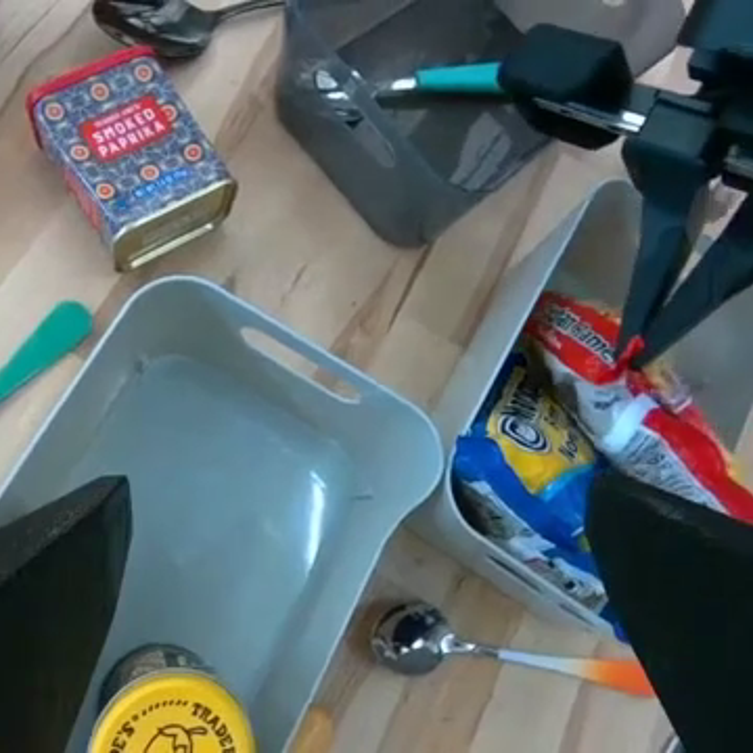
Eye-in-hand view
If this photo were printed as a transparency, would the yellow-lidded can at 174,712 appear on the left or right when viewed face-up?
Left.
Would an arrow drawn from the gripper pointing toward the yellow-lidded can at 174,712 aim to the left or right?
Left.
